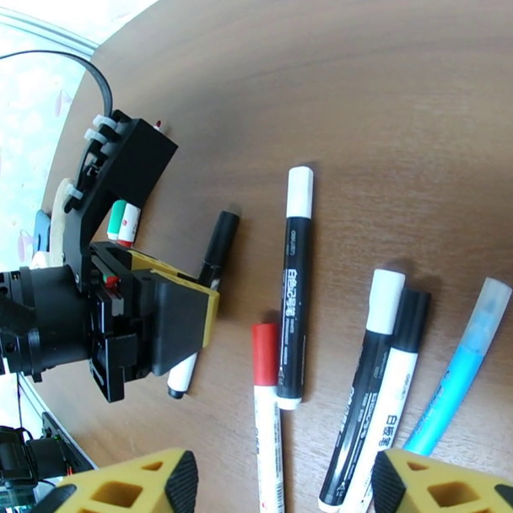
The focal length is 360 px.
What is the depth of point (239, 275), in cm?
24.5
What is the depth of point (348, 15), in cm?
21.5
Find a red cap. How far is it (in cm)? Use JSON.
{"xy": [265, 333], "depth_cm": 21.3}
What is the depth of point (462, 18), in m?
0.166
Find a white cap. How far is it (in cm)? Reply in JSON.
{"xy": [300, 177], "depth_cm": 20.8}
